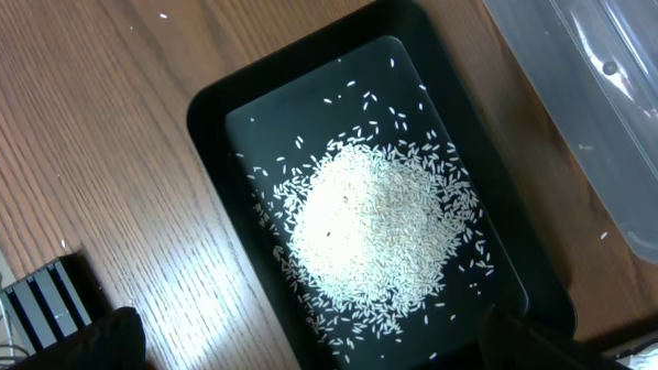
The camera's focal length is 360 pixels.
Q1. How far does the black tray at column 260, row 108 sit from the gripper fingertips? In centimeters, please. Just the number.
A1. 22.4

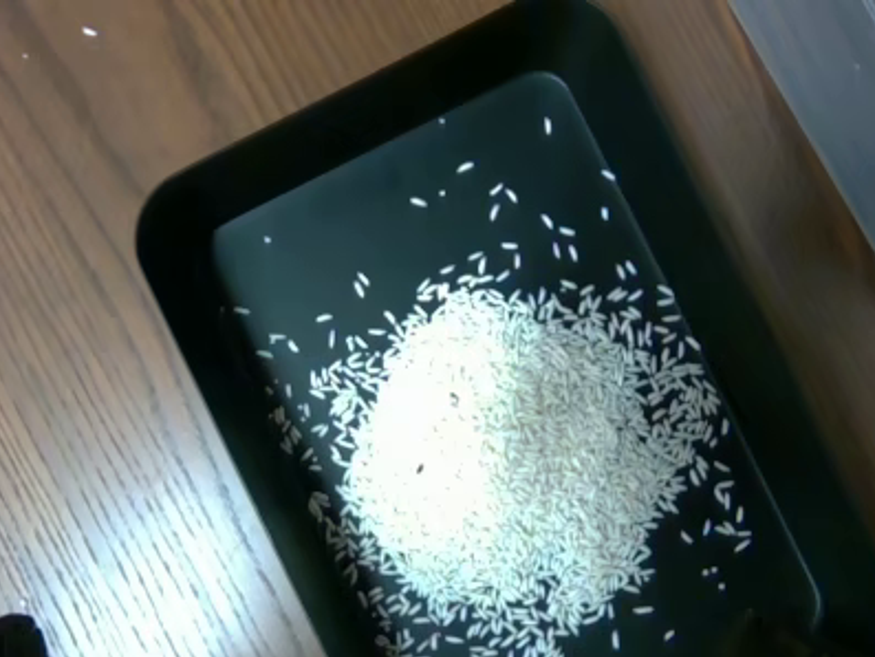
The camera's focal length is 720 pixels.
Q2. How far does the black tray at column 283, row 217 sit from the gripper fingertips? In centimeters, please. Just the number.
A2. 22.4

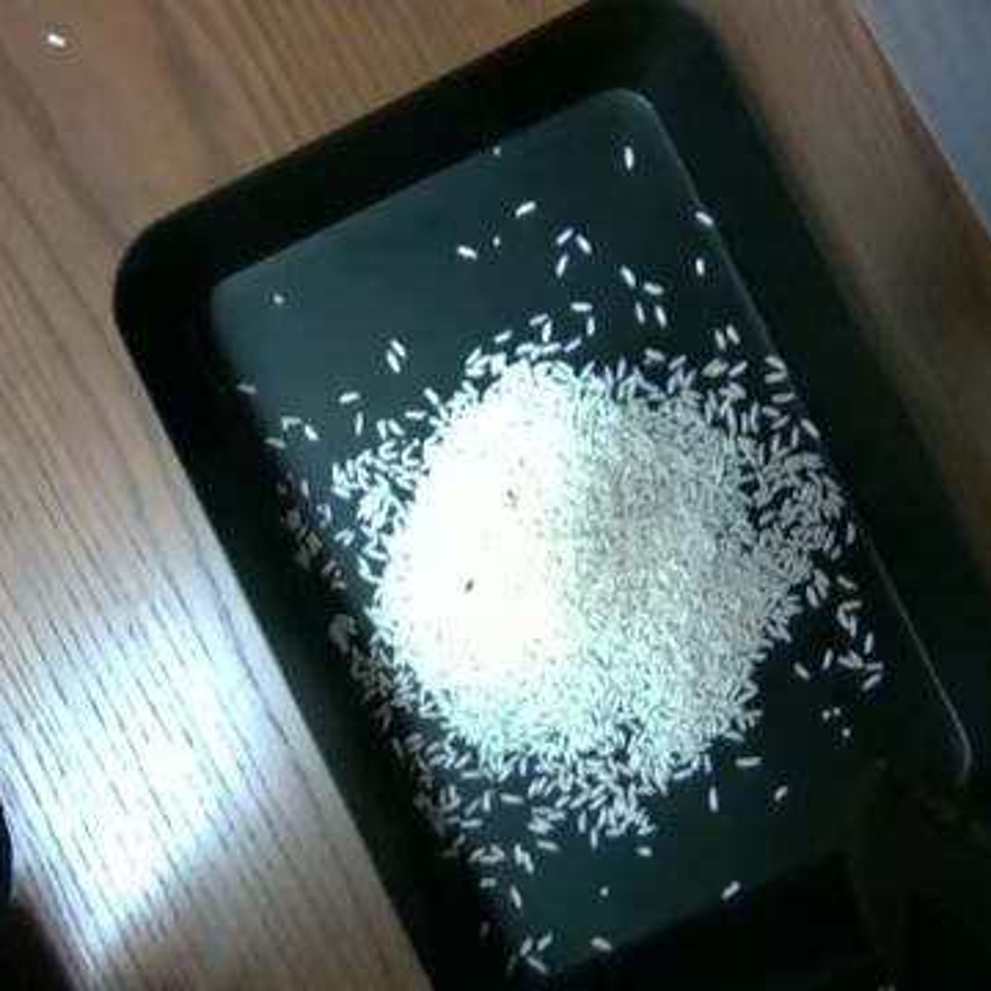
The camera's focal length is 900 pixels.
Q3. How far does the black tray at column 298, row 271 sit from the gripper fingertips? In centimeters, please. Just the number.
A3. 22.4

